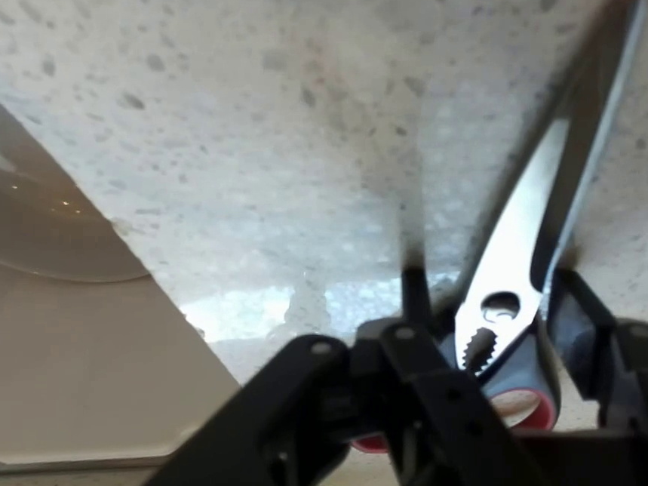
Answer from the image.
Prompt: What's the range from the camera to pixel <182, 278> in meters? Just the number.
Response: 0.173

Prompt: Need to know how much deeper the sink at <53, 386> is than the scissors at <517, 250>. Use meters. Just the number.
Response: 0.271

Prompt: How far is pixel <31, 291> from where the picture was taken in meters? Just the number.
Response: 0.458

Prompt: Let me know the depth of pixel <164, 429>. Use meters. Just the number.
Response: 0.378

